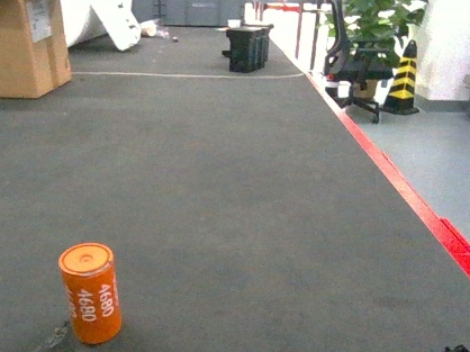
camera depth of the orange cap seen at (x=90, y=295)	37.5 cm.
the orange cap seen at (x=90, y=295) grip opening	4.1 cm.
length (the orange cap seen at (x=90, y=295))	9.2 cm.
